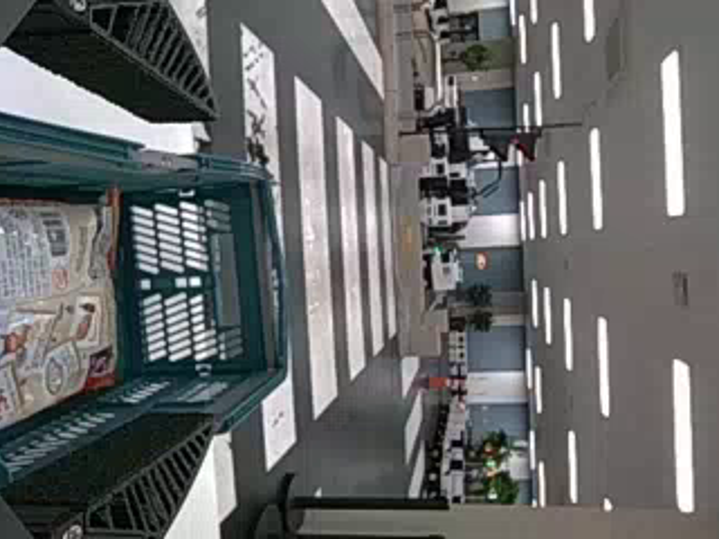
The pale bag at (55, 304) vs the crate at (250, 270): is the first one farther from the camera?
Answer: No.
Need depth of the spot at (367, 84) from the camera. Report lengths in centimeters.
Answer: Roughly 538.4 cm.
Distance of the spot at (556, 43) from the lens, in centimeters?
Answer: Roughly 780.4 cm.
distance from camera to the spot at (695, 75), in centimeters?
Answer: Roughly 324.3 cm.
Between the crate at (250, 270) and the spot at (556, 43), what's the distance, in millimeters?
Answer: Roughly 8915 mm.
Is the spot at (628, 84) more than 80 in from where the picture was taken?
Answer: Yes.
